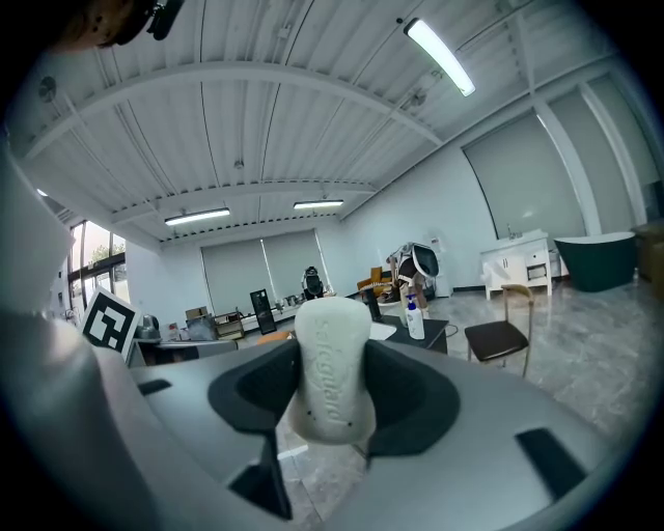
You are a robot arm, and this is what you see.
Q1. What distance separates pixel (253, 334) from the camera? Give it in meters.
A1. 3.323 meters.

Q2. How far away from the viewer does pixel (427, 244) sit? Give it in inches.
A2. 115.3 inches.

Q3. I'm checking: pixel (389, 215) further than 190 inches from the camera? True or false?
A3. False.

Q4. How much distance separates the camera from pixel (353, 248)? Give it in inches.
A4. 198.9 inches.

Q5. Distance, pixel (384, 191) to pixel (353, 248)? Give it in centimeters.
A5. 206.7 centimeters.

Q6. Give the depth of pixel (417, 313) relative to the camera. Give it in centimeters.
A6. 48.8 centimeters.

